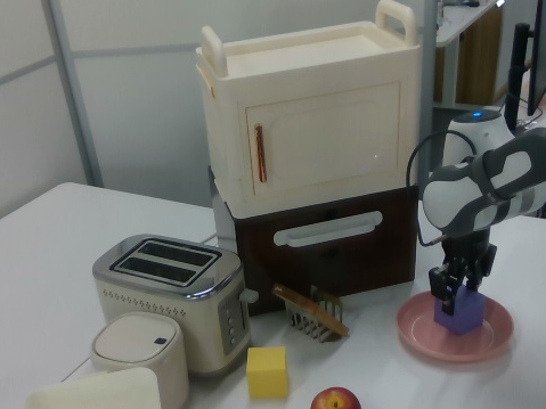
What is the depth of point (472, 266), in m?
1.176
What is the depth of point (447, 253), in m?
1.144
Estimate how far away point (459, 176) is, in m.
0.916
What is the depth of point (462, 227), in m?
0.946
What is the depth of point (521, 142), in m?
0.813
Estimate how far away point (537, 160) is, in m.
0.797
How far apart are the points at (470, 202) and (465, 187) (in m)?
0.020
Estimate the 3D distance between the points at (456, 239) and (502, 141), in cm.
18.8
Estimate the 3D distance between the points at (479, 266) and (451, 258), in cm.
7.0
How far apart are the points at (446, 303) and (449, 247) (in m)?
0.111
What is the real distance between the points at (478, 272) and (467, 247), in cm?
8.8
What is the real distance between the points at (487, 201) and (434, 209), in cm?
9.1
